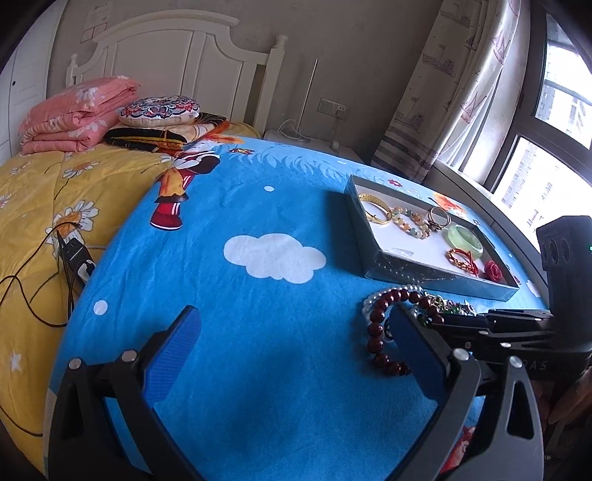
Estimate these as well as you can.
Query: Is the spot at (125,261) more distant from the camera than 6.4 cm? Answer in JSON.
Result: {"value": true}
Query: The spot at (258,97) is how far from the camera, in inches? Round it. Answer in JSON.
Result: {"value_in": 41}
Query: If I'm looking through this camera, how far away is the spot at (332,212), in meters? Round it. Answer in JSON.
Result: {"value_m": 0.28}
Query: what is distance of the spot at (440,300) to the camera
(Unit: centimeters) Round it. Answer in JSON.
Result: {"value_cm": 19}
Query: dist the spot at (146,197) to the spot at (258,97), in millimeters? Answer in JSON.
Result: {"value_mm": 1098}
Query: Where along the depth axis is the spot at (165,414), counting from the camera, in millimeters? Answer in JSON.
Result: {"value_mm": 81}
